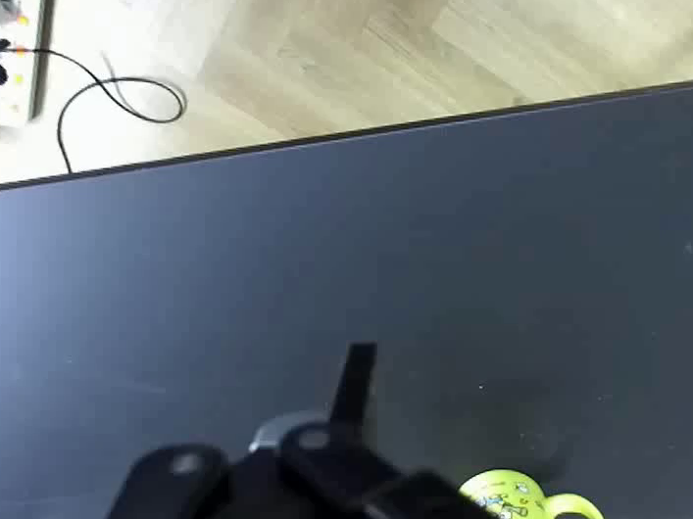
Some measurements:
1. does the spot at pixel 679,223 exceed 28 centimeters in distance from the camera
Write 1 for yes and 0 for no.
1
2. So how far away from us is the spot at pixel 61,310 in this picture?
54 centimeters
3. So how far is the spot at pixel 61,310 from the spot at pixel 679,223?
45 centimeters
4. Which lies at the greater depth: the spot at pixel 454,12 or the spot at pixel 210,441?
The spot at pixel 454,12
